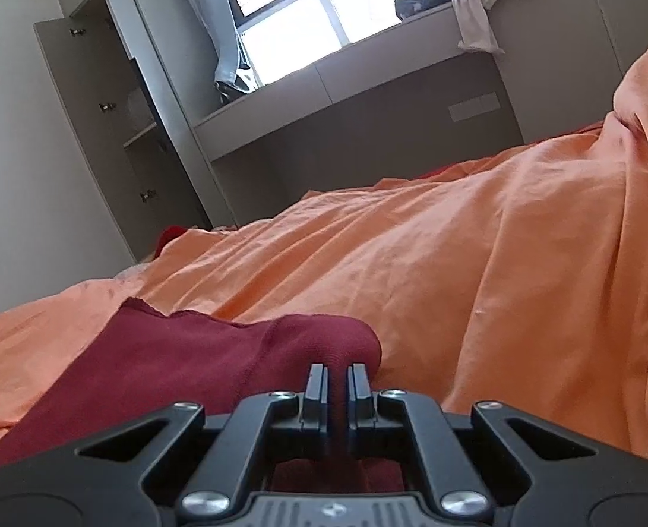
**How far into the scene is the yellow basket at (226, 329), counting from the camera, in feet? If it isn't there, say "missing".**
missing

**Where in the image can you see the open cabinet? If it isn't there, say "missing".**
(111, 125)

**Guess how far the point at (144, 138) is from the lens. Answer in feet.**
7.9 feet.

**Kindly provide the distance between the point at (342, 32) and the point at (391, 116). Answer in feet.**
1.9 feet.

